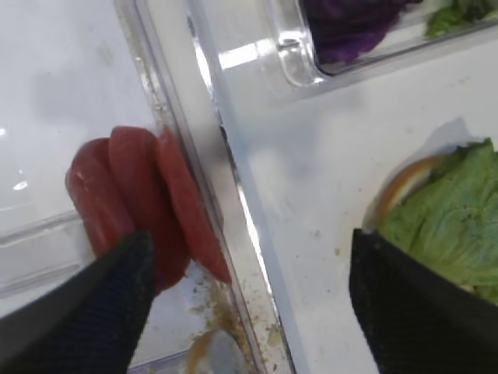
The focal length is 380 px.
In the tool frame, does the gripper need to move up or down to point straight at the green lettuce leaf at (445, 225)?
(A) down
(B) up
(A) down
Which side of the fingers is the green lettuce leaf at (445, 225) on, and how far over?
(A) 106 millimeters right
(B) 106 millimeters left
(A) 106 millimeters right
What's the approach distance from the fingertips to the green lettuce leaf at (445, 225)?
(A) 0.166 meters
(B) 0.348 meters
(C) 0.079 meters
(C) 0.079 meters
